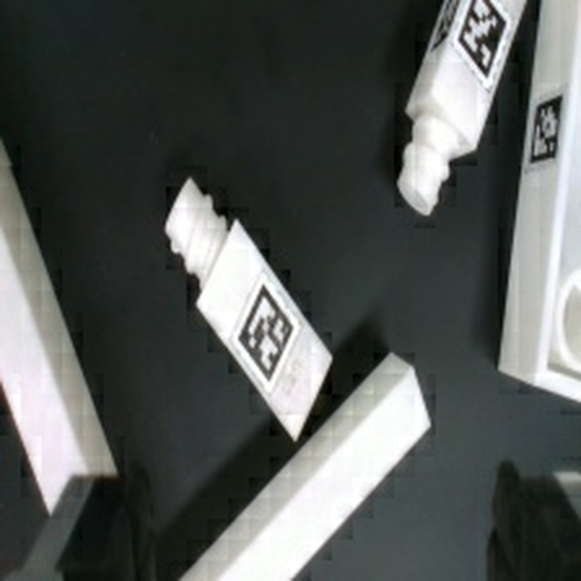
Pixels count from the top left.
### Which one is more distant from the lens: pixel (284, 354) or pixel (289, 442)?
Pixel (289, 442).

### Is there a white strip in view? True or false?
True.

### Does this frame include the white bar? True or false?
True.

